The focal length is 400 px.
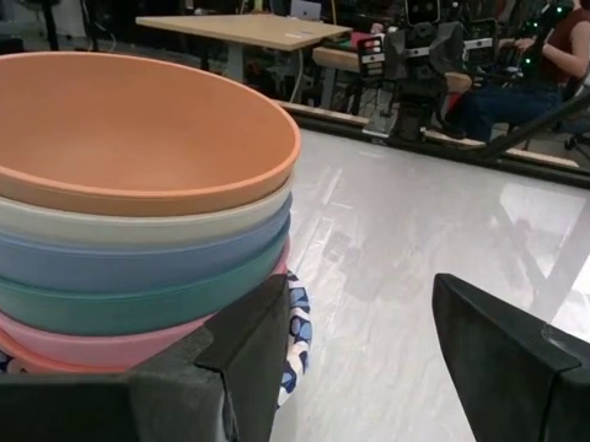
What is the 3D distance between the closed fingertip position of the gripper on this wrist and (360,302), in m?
0.260

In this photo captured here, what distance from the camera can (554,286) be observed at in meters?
0.409

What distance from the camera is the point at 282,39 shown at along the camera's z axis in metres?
1.950

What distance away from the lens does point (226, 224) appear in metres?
0.157

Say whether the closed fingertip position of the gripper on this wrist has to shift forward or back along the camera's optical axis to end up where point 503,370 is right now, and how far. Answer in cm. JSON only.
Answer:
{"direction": "back", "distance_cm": 4.0}

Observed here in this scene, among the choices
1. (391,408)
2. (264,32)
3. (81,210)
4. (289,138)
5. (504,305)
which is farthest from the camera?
(264,32)

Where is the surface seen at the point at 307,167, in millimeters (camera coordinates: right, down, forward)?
(22, -85, 634)

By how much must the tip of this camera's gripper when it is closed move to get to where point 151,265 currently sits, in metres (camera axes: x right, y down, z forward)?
(-0.070, -0.004, 0.040)

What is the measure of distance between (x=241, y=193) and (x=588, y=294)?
42.6cm

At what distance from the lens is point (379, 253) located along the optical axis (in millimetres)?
435

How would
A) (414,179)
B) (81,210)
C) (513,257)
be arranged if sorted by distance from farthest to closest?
1. (414,179)
2. (513,257)
3. (81,210)

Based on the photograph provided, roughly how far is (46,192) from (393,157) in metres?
0.655

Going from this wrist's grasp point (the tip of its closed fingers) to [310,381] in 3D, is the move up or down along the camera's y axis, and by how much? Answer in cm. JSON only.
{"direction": "down", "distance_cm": 9.3}

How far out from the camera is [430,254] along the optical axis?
0.442 metres

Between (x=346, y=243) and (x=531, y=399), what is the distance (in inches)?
15.35

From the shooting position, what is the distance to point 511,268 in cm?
43.2

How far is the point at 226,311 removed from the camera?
0.083 meters

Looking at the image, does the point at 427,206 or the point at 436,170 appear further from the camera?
the point at 436,170

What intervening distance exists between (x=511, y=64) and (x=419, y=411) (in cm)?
225.1

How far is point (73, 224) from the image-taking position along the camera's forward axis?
13.5 centimetres

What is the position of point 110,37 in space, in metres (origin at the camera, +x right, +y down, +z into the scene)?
(-2.105, -2.103, 4.712)

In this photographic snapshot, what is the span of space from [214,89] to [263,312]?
0.197 meters

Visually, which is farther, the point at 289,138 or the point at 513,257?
the point at 513,257

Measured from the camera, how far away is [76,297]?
0.145 metres

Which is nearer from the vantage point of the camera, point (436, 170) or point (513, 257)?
point (513, 257)

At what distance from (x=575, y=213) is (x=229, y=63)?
1935 millimetres

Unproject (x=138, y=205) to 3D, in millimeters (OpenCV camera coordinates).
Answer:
(-53, -5, 139)
